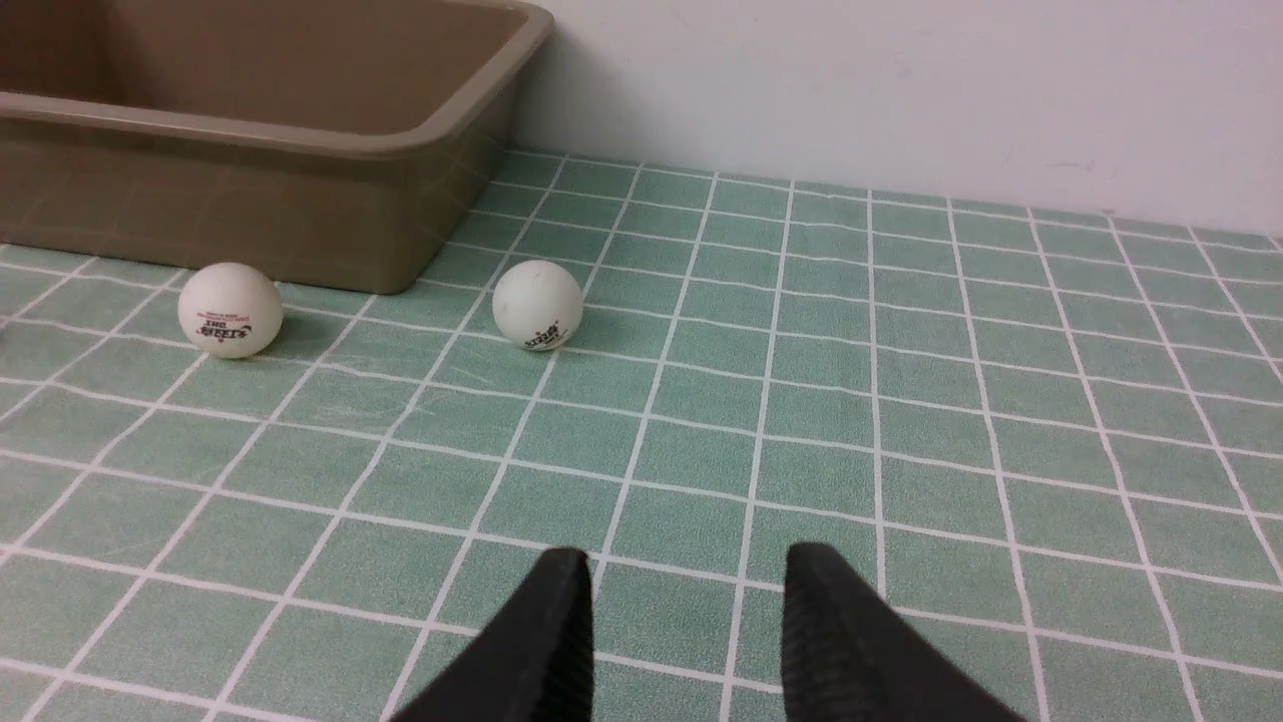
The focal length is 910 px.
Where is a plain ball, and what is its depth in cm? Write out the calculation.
Pixel: (229, 299)
Endpoints: (230, 263), (230, 357)
Span in the image = 357 - 263 = 94 px
Real span ≈ 3.9 cm
Depth = focal length · real span / span in the image = 910 · 3.9 / 94 = 37.8 cm
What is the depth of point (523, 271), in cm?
39.8
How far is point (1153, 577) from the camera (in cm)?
32.8
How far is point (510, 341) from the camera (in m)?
0.418
